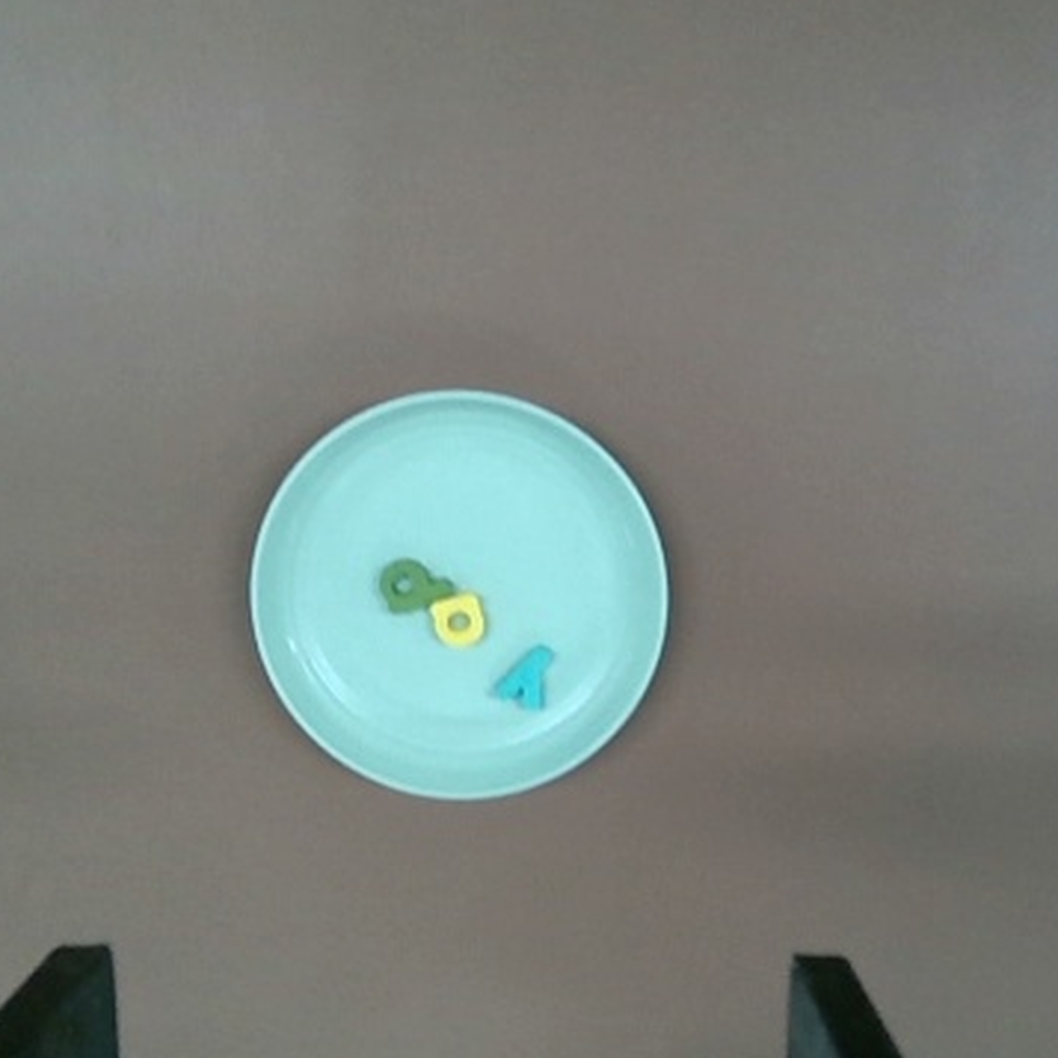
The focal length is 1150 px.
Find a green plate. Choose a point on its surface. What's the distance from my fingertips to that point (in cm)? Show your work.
Where the fingertips would meet: pixel (462, 979), depth ≈ 16.4 cm
Green plate: pixel (360, 691), depth ≈ 57.5 cm
Ahead = object depth - fingertip depth = 57.5 - 16.4 = 41.1 cm
Right of the fingertips ≈ -7.8 cm
Down from the fingertips ≈ 0.5 cm
Total distance = sqrt(ahead^2 + right^2 + down^2) = sqrt(41.1^2 + (-7.8)^2 + 0.5^2) = 41.8 cm
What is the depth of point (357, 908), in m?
0.603
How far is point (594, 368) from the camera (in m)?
0.550
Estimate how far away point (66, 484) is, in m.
0.561
